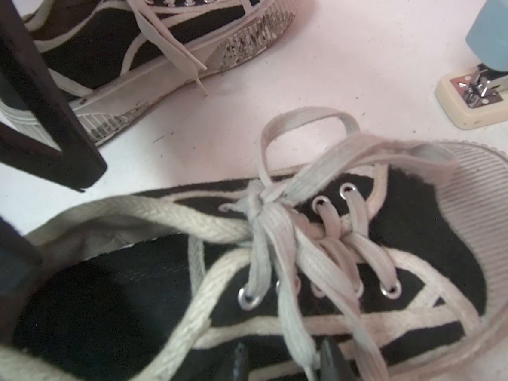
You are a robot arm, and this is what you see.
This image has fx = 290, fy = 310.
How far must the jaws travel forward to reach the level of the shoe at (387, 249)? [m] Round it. 0.04
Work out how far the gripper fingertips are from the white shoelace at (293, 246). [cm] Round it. 3
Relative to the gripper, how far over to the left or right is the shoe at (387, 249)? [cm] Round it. right by 4
